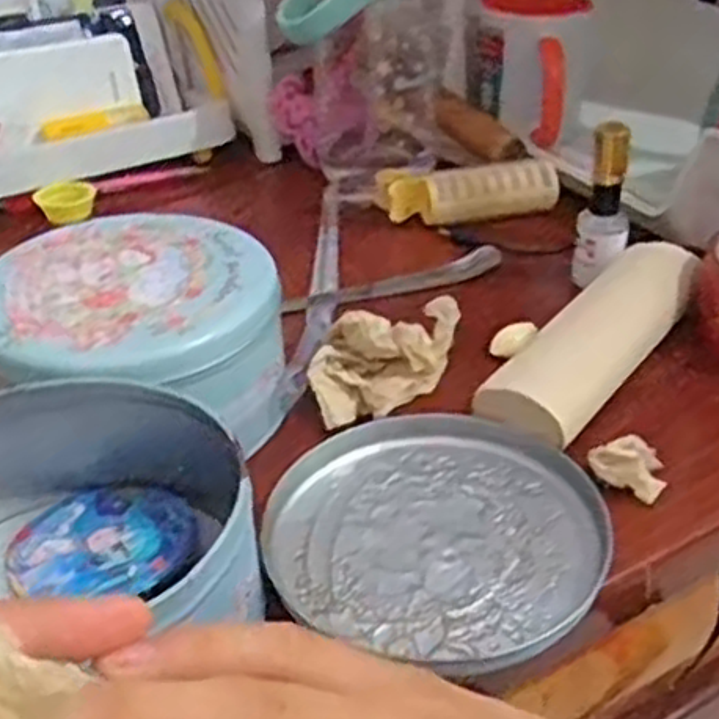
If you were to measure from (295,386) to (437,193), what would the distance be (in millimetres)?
210

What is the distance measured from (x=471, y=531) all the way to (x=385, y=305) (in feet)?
0.674

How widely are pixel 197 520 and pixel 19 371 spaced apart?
0.300ft

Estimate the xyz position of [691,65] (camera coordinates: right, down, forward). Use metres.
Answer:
(0.254, -0.225, 0.746)

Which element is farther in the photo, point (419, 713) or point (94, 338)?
point (94, 338)

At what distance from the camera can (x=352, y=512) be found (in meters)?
0.406

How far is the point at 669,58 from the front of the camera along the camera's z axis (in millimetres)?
758

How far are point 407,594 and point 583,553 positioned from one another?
0.072m

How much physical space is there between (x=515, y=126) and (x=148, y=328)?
389 mm

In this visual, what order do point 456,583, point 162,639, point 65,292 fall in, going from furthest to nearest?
point 65,292 > point 456,583 > point 162,639

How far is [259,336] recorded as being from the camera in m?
0.428

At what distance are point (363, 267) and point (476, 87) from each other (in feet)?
0.622

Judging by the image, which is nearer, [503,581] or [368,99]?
[503,581]

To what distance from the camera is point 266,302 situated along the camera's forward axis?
432 mm

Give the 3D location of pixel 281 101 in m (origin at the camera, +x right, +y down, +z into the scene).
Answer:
(-0.053, -0.176, 0.675)

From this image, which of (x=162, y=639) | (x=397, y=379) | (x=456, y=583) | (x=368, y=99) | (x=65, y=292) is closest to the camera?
(x=162, y=639)

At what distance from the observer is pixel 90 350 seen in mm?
392

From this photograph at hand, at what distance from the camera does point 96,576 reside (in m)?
0.360

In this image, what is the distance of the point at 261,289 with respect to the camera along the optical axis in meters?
0.431

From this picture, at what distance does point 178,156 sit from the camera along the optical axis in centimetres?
68.7

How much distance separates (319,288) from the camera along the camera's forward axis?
1.836 ft

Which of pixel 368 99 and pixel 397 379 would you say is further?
pixel 368 99

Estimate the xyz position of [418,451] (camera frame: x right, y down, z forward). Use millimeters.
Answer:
(27, 42, 439)
